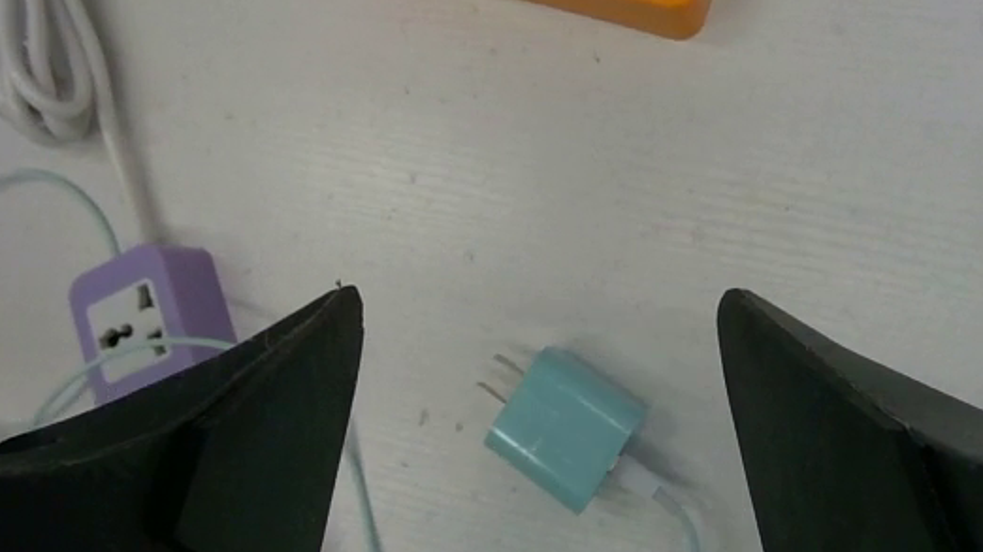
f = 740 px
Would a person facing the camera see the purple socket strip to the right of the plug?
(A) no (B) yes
(B)
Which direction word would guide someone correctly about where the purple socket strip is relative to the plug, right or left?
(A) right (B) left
(B)
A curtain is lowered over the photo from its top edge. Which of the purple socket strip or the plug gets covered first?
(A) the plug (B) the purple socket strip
(B)
